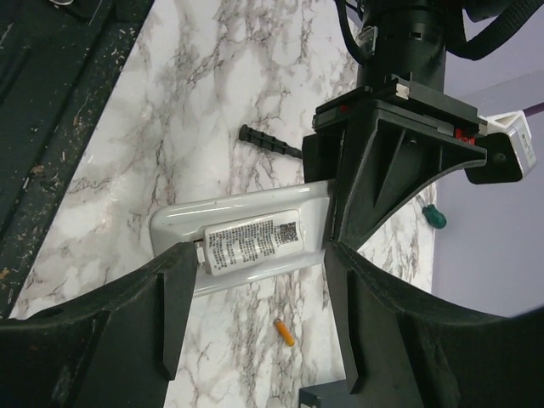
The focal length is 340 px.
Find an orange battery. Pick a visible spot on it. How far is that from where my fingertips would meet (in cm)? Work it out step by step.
Where the fingertips would meet: at (260, 250), depth: about 14.9 cm
Orange battery: at (278, 323), depth: about 44.7 cm
Ahead = object depth - fingertip depth = 44.7 - 14.9 = 29.8 cm
Right of the fingertips: about 1.2 cm
Down from the fingertips: about 13.8 cm
Total distance = sqrt(ahead^2 + right^2 + down^2) = sqrt(29.8^2 + 1.2^2 + 13.8^2) = 32.9 cm
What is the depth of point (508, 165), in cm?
23.3
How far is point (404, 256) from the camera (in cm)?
67.3
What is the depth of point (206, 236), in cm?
16.2
